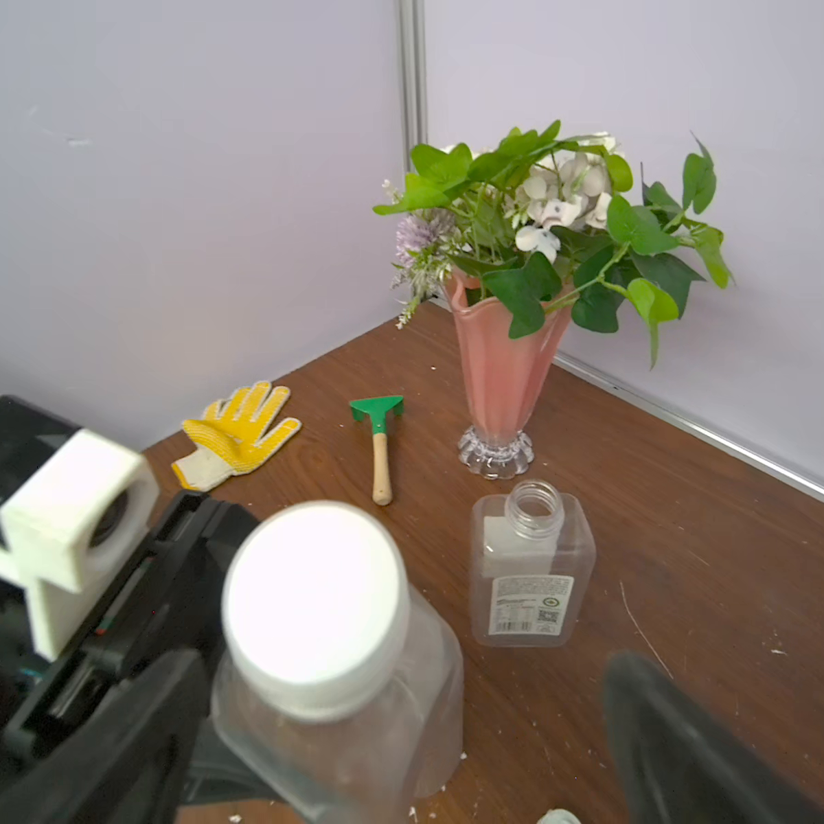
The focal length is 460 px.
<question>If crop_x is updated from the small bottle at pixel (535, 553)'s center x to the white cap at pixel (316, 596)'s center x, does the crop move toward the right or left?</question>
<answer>left</answer>
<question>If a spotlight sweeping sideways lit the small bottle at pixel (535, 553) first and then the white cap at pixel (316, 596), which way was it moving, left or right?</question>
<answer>left</answer>
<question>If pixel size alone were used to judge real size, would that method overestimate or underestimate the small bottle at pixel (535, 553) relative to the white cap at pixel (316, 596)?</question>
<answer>underestimate</answer>
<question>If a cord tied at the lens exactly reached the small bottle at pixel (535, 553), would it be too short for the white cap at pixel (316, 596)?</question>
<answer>no</answer>
